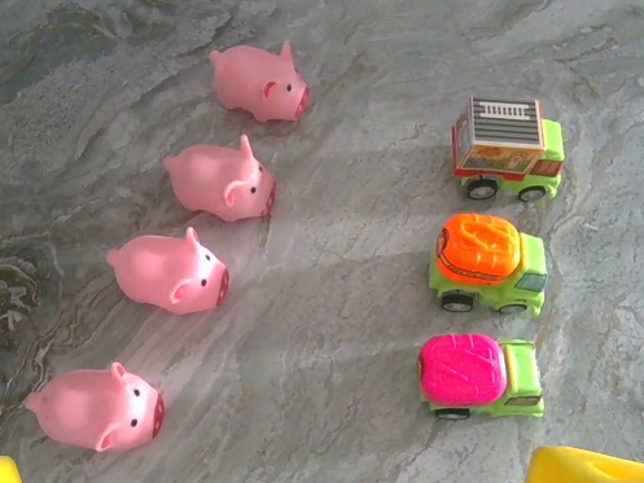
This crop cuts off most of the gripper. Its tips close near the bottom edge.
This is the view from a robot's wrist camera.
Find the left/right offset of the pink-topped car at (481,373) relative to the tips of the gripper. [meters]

Right: 0.074 m.

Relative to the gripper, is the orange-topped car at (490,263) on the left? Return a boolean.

False

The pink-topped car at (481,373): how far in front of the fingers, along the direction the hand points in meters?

0.078 m.

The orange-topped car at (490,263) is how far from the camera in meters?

0.189 m.

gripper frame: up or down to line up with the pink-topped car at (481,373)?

Down.

